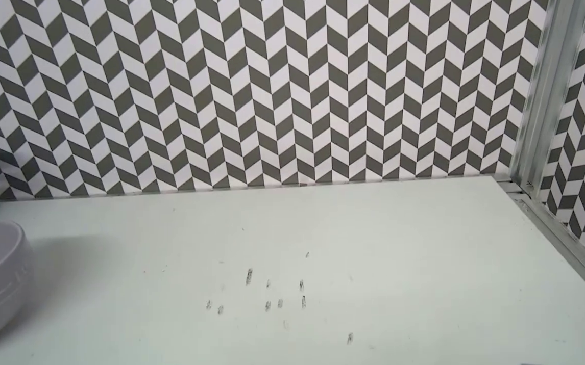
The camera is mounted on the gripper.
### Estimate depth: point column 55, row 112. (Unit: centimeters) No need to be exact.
49cm from the camera.

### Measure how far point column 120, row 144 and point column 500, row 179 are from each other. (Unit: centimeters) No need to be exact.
roughly 56cm

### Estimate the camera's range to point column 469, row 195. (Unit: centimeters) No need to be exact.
That's 43cm.

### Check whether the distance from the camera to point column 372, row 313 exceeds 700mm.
no

